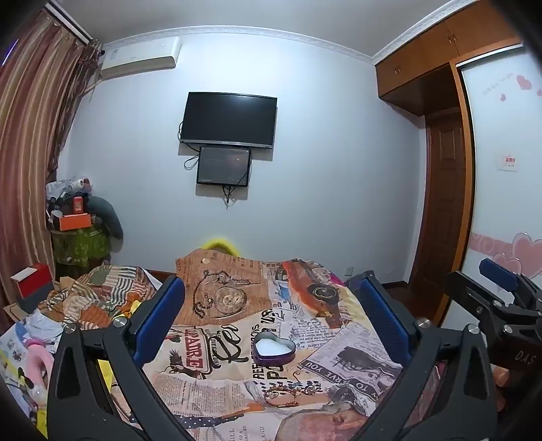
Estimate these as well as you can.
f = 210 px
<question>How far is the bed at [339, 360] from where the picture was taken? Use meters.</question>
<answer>0.387</answer>
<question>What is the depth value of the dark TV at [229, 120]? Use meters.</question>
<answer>1.460</answer>
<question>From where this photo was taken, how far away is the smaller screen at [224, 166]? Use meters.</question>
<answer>1.510</answer>
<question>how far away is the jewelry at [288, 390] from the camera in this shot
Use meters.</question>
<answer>0.293</answer>
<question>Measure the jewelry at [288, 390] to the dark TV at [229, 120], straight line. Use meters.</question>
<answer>1.628</answer>
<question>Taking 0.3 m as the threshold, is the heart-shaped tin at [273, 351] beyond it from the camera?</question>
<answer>yep</answer>
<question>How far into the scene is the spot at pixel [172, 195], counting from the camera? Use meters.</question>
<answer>1.544</answer>
